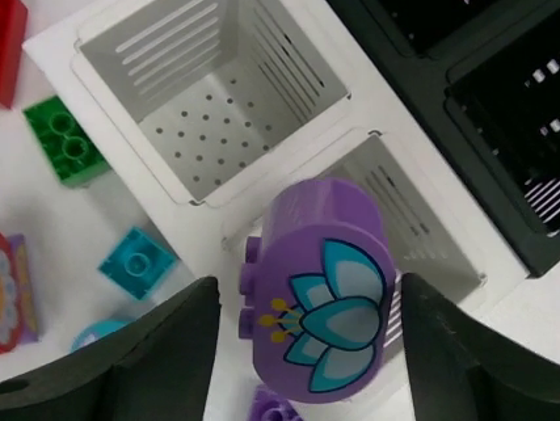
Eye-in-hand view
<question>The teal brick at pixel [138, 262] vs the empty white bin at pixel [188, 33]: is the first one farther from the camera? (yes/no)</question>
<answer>Yes</answer>
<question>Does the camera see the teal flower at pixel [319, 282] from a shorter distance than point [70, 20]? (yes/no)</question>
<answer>Yes</answer>
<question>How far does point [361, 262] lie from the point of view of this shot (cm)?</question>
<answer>Approximately 14.0 cm</answer>
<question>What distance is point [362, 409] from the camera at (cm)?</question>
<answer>Approximately 19.2 cm</answer>
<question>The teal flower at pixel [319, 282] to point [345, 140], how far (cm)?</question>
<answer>Approximately 7.9 cm</answer>
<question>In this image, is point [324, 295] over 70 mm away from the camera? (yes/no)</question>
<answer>Yes</answer>
